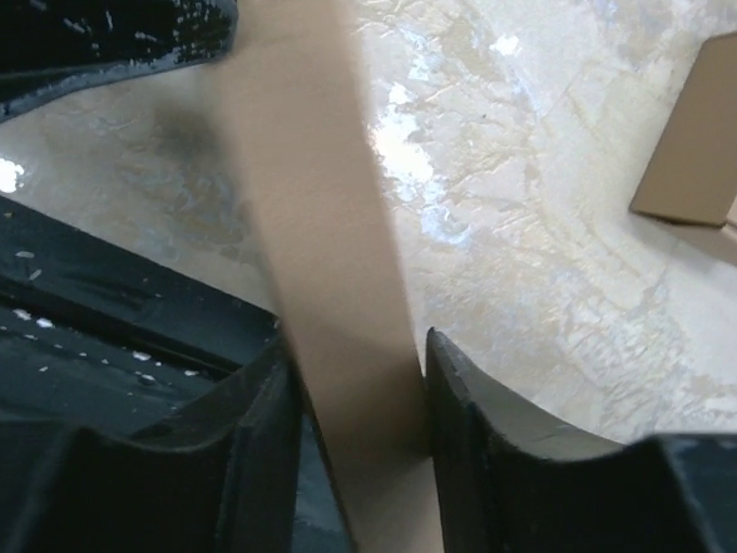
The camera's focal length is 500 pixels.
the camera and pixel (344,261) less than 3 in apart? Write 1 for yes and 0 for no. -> 0
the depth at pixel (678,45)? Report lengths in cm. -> ~28.6 cm
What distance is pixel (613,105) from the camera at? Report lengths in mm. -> ~282 mm
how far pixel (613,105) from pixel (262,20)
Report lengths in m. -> ~0.253 m
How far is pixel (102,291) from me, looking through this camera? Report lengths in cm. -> ~22.0 cm
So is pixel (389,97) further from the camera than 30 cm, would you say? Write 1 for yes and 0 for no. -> 0
